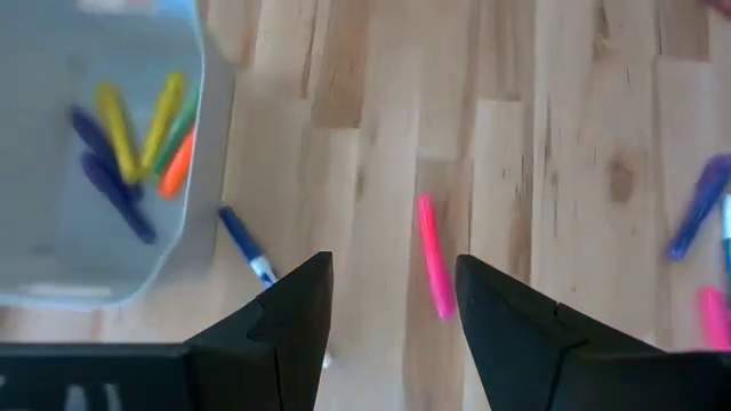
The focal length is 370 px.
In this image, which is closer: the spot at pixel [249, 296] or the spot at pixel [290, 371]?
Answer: the spot at pixel [290, 371]
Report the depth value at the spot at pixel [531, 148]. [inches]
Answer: approximately 10.9 in
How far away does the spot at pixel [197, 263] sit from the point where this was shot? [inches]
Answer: approximately 9.8 in
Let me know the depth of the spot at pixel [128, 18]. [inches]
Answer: approximately 9.9 in
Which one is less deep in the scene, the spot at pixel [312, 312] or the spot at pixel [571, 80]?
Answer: the spot at pixel [312, 312]
